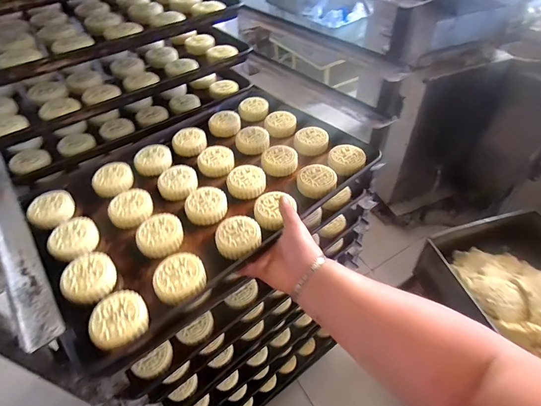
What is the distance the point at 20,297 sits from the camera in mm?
381

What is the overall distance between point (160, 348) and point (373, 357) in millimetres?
385

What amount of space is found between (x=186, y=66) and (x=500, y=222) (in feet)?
3.567

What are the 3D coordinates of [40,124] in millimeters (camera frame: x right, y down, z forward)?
(-433, -148, 620)

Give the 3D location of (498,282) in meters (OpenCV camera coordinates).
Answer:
(0.678, 0.236, 0.979)

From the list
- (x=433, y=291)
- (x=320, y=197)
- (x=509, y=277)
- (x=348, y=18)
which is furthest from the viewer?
(x=348, y=18)

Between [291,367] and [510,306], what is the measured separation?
69.3 cm

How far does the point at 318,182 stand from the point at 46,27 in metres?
0.667

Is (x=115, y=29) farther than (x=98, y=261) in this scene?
Yes

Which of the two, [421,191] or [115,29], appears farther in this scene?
[421,191]

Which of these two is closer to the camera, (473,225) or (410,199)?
(473,225)

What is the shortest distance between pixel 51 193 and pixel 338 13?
232.5cm

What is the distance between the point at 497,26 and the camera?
120.2 cm

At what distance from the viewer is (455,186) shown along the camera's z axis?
1.915 m

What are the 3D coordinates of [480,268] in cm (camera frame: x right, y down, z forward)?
(68.0, 21.1, 106.3)

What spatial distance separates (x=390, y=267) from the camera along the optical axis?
1.673 meters

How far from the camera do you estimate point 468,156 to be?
5.900 feet

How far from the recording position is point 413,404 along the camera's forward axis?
34.1cm

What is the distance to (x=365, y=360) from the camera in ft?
1.232

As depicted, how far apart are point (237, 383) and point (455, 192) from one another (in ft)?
5.409

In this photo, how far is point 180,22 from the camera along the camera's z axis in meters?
0.687

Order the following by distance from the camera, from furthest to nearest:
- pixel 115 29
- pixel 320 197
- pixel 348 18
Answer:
pixel 348 18 → pixel 115 29 → pixel 320 197

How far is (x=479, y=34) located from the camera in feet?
4.142
